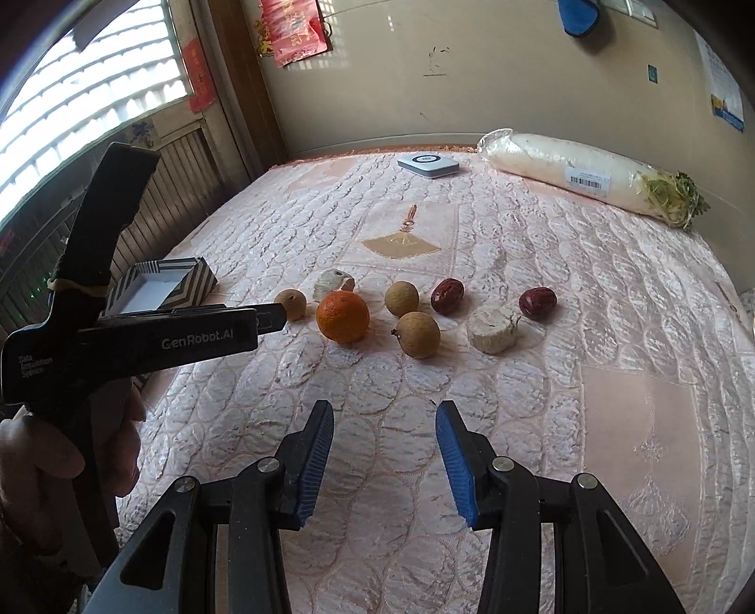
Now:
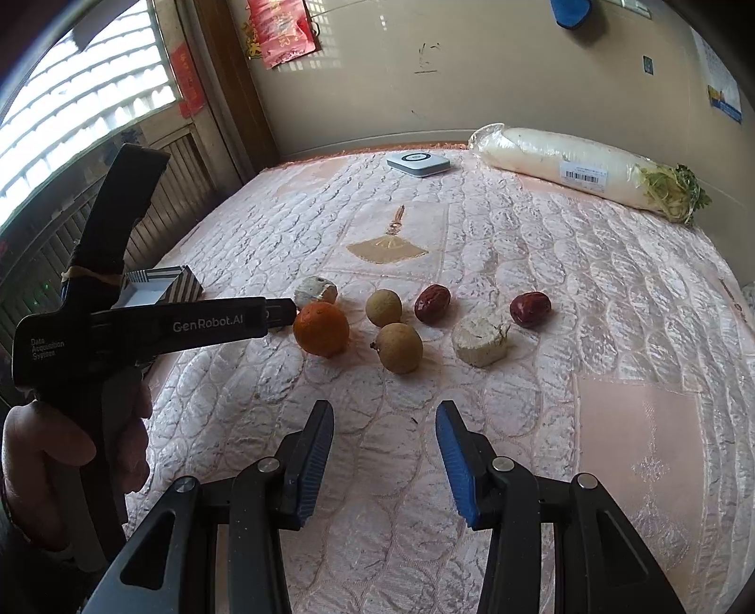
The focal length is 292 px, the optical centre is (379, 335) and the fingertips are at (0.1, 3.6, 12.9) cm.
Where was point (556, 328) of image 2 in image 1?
[561, 321]
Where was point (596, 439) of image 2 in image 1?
[599, 421]
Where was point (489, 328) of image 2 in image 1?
[501, 319]
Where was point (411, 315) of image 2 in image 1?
[428, 306]
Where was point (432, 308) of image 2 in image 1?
[447, 300]
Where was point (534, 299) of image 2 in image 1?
[541, 293]
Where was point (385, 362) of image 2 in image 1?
[404, 348]
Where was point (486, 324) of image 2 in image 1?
[498, 315]
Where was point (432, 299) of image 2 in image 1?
[447, 292]
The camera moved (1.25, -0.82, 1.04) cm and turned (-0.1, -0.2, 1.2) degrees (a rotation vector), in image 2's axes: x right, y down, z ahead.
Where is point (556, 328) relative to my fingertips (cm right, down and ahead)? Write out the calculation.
Match in image 1: (561, 321)
Lens distortion: too large to triangulate
Estimated depth: about 16.0 cm
Right of the camera: about 11.2 cm
Down from the camera: about -0.4 cm
From the fingertips = (right, down, depth) - fingertips = (11.2, -0.4, 16.0) - (0.1, 3.6, 12.9) = (11.1, -4.0, 3.1) cm
Between the fingers? no
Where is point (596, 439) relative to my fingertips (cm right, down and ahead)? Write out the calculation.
Match in image 1: (599, 421)
Lens distortion: too large to triangulate
Estimated depth: about 11.1 cm
Right of the camera: about 11.0 cm
Down from the camera: about 5.2 cm
From the fingertips = (right, down, depth) - fingertips = (11.0, 5.2, 11.1) - (0.1, 3.6, 12.9) = (10.9, 1.6, -1.8) cm
Between the fingers? no
